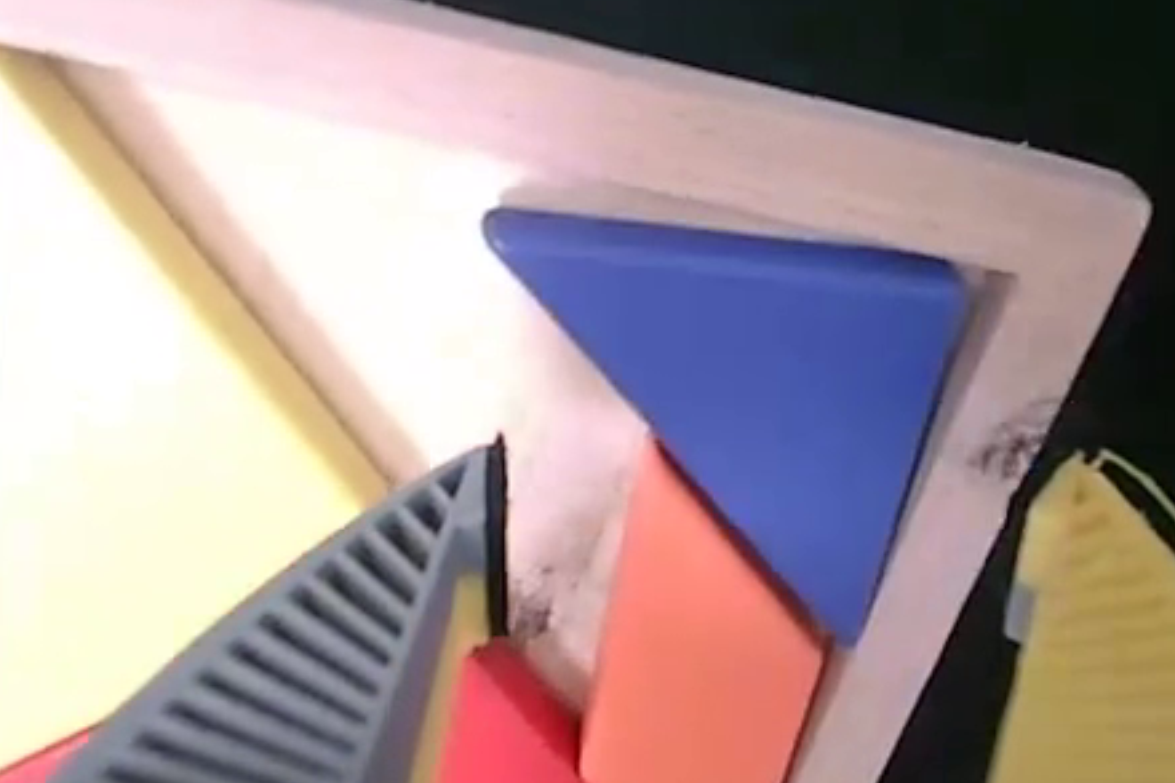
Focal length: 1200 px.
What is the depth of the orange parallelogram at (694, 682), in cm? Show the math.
Actual size ≈ 3.0 cm
Endpoints: (596, 662), (810, 707)
Size in pixels = sqrt((810 - 596)^2 + (707 - 662)^2) = 219 px
Distance from the camera = focal length * actual size / size in pixels = 1200 * 3.0 / 219 = 16.4 cm
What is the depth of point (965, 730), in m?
0.17
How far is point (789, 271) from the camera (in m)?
0.14
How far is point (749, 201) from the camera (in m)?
0.13
